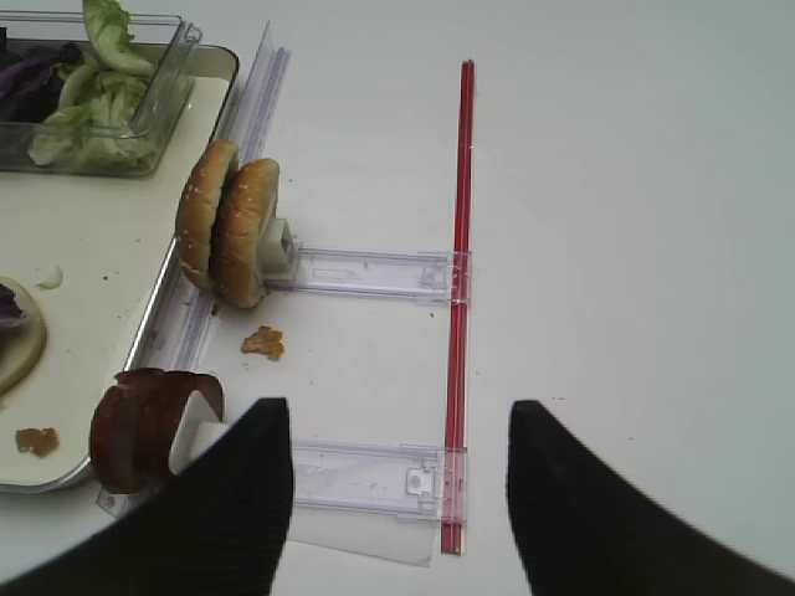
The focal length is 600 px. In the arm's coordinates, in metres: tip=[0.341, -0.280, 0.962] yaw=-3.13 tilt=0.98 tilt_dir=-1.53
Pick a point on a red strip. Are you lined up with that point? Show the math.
Red strip: at (456, 373)
Going straight down, the gripper lands at: (414, 562)
Gap right in the picture ≈ 0.023 m
Gap up in the picture ≈ 0.091 m
Picture right, in the arm's axes = (cos(yaw), sin(yaw)) = (cos(-3.13), sin(-3.13)) = (-1.000, -0.012)
Picture up, in the arm's axes = (-sin(yaw), cos(yaw)) = (0.012, -1.000)
Move = gap right · picture right + gap up · picture up = 0.023 · (-1.000, -0.012) + 0.091 · (0.012, -1.000) = (-0.022, -0.091) m
Target = tip + move = (0.341, -0.280) + (-0.022, -0.091) = (0.319, -0.371) m
Length of the move = √((-0.022)² + (-0.091)²) = 0.094 m
Lined up (within 0.02 m)? 0.094 ≥ 0.02, so no
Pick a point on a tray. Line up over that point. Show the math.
Tray: at (103, 229)
Going straight down, the gripper lands at: (414, 562)
Gap right in the picture ≈ -0.185 m
Gap up in the picture ≈ 0.184 m
Picture right, in the arm's axes = (cos(yaw), sin(yaw)) = (cos(-3.13), sin(-3.13)) = (-1.000, -0.012)
Picture up, in the arm's axes = (-sin(yaw), cos(yaw)) = (0.012, -1.000)
Move = gap right · picture right + gap up · picture up = -0.185 · (-1.000, -0.012) + 0.184 · (0.012, -1.000) = (0.187, -0.182) m
Target = tip + move = (0.341, -0.280) + (0.187, -0.182) = (0.528, -0.462) m
Length of the move = √(0.187² + (-0.182)²) = 0.261 m
Lined up before moving (within 0.02 m)? 0.261 ≥ 0.02, so no
